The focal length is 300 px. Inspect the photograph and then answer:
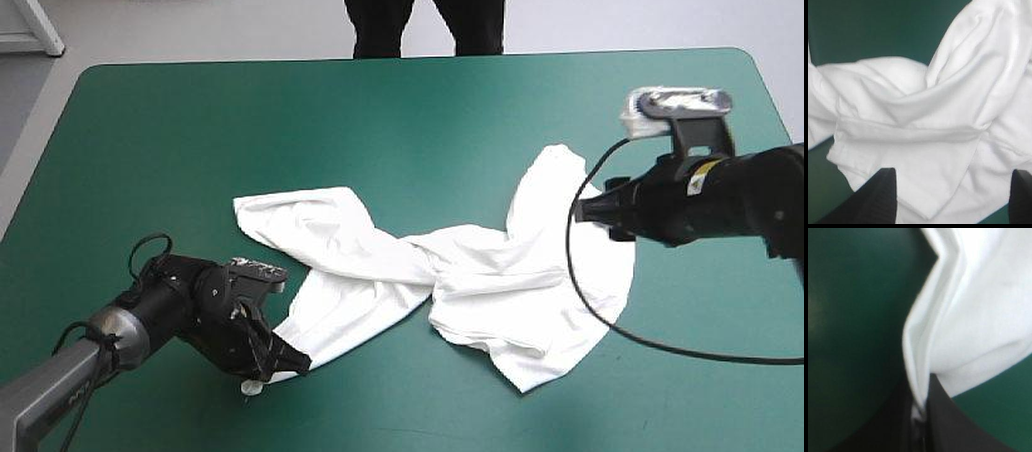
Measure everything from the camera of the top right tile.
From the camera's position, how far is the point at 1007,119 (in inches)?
14.44

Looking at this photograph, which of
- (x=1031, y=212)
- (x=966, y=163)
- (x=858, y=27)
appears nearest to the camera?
(x=1031, y=212)

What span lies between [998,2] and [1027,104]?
0.471 ft

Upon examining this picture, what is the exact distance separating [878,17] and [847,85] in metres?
0.11

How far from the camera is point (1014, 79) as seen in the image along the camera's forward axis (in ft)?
1.23

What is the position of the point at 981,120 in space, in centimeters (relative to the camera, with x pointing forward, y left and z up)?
(37.3, -7.6, -1.1)

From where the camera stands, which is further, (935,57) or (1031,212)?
(935,57)

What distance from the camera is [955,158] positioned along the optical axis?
14.40 inches

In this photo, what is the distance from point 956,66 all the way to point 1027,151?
14.1 centimetres

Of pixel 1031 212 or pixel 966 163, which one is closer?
pixel 1031 212

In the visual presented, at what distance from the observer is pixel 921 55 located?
16.38 inches

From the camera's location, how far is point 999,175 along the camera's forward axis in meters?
0.35

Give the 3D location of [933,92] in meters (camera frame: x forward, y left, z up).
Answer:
(0.397, -0.018, 0.025)

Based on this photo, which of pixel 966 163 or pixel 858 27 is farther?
pixel 858 27

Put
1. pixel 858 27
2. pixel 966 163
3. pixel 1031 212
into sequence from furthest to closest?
pixel 858 27 → pixel 966 163 → pixel 1031 212

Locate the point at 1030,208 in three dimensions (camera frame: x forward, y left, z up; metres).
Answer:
(0.093, -0.034, -0.030)

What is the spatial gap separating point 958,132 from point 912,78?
9.8cm

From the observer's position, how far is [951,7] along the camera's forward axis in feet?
1.39

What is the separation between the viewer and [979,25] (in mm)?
403

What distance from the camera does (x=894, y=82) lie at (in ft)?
1.36

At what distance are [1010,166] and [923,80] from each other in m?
0.16

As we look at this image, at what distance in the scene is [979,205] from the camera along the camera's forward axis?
13.79 inches

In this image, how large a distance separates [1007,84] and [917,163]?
14.9cm
